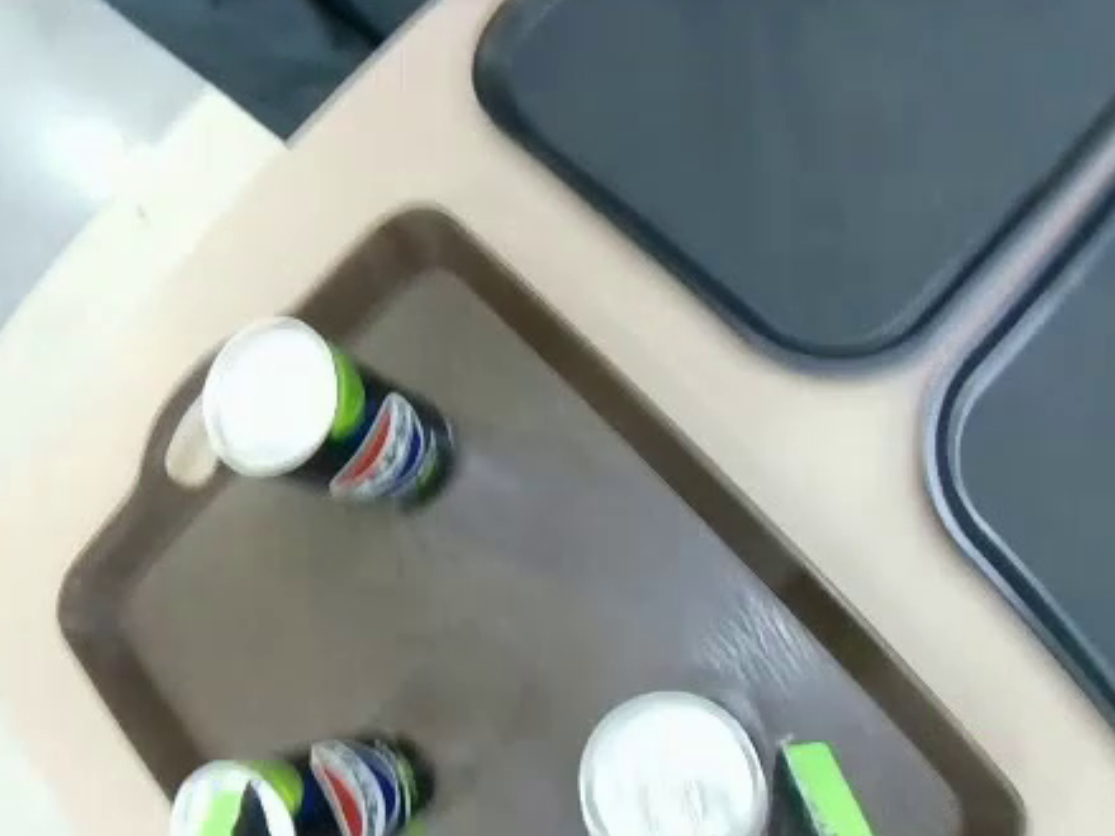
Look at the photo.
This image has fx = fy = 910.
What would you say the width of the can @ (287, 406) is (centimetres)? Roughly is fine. roughly 5 centimetres
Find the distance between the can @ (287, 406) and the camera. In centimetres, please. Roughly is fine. 29 centimetres, roughly.
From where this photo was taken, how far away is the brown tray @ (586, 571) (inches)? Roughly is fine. 15 inches or so.
